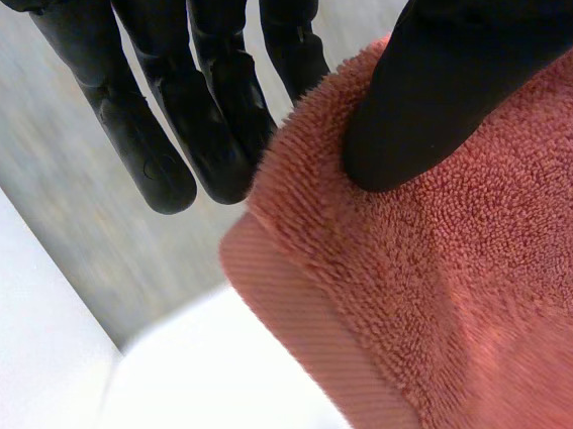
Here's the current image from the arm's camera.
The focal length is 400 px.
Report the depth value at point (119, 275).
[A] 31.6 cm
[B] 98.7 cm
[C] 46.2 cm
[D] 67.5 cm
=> [D]
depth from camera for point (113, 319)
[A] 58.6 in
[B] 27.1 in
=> [B]
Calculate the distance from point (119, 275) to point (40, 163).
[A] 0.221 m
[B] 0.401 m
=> [A]
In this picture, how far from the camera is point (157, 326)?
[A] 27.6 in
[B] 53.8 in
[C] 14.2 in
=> [A]
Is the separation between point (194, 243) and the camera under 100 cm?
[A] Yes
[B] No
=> [A]
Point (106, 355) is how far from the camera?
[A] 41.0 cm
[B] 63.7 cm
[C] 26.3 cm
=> [B]
